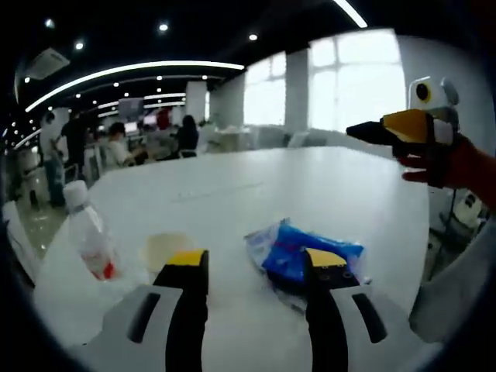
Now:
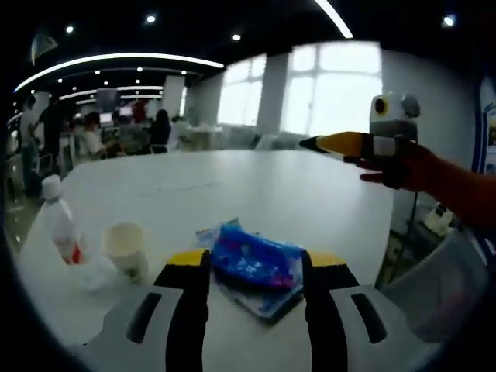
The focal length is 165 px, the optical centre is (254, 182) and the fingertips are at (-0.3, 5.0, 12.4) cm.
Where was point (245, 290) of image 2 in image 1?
[303, 293]
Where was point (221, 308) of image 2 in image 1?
[274, 312]
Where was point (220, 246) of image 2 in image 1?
[278, 249]
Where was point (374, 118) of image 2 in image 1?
[418, 105]
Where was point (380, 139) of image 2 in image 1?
[440, 123]
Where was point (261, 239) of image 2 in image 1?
[319, 238]
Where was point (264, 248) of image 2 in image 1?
[323, 247]
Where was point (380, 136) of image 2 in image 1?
[440, 119]
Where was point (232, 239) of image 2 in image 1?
[290, 241]
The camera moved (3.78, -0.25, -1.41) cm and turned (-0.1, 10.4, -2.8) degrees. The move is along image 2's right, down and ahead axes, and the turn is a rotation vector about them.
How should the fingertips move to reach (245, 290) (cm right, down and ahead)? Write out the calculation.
Match in image 1: (303, 293)
Lens distortion: too large to triangulate
Estimated depth ≈ 20.1 cm
Right of the camera ≈ -1.4 cm
Down from the camera ≈ 15.6 cm
Offset = (right, down, depth) − fingertips = (-1.4, 15.6, 20.1) − (-0.3, 5.0, 12.4) = (-1.1, 10.6, 7.7) cm
Is that point where the fingertips would close? no
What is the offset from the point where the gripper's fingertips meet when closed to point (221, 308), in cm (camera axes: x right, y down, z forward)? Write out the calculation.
Match in image 1: (274, 312)
Lens distortion: too large to triangulate
Estimated depth ≈ 17.6 cm
Right of the camera ≈ -4.6 cm
Down from the camera ≈ 17.5 cm
Offset = (right, down, depth) − fingertips = (-4.6, 17.5, 17.6) − (-0.3, 5.0, 12.4) = (-4.3, 12.5, 5.2) cm
Is that point where the fingertips would close? no
